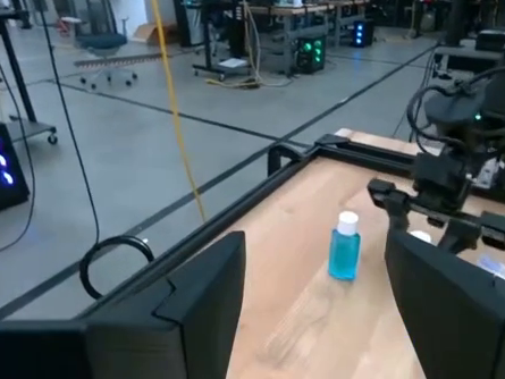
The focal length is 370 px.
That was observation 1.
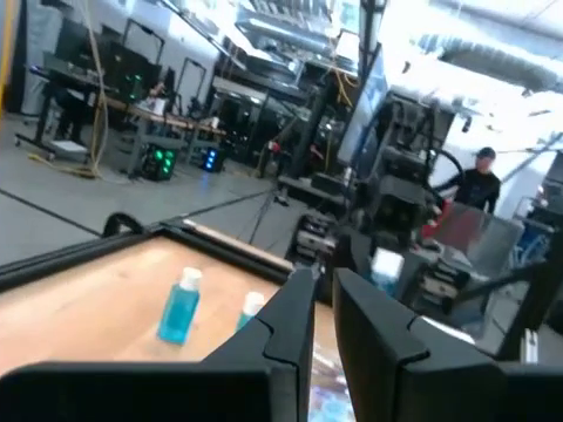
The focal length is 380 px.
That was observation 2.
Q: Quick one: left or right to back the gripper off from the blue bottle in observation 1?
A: left
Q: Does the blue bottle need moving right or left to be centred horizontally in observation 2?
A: right
